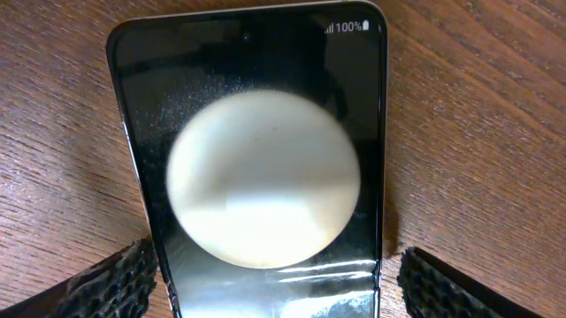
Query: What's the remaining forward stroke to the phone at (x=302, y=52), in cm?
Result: 0.9 cm
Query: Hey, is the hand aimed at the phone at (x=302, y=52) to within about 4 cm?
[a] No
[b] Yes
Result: [a]
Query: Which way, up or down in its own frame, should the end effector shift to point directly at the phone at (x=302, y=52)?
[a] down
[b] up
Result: [b]
